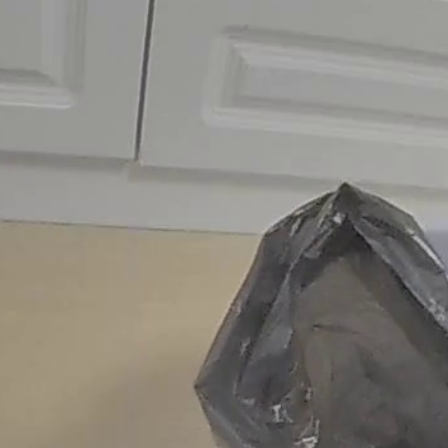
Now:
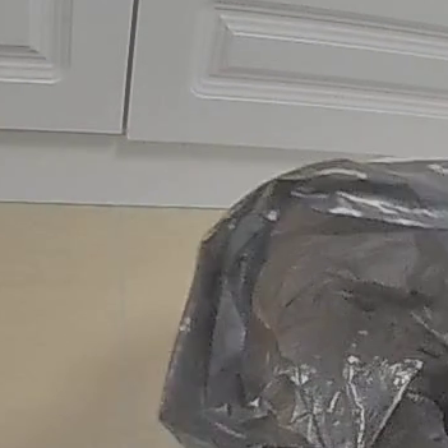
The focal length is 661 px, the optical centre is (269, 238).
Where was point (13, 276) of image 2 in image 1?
[24, 298]
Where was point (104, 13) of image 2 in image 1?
[117, 40]
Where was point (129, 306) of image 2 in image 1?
[137, 333]
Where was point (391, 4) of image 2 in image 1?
[410, 34]
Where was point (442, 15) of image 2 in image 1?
out of view
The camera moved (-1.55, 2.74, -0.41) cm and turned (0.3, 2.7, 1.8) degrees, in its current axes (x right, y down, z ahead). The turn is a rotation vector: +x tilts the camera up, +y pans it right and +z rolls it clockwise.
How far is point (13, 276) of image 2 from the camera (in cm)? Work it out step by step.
Same point in image 1: (24, 298)
Lens distortion: too large to triangulate
Estimated depth ≈ 51.6 cm
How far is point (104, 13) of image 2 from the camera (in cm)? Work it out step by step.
Same point in image 1: (117, 40)
Lens distortion: too large to triangulate
Estimated depth ≈ 46.8 cm
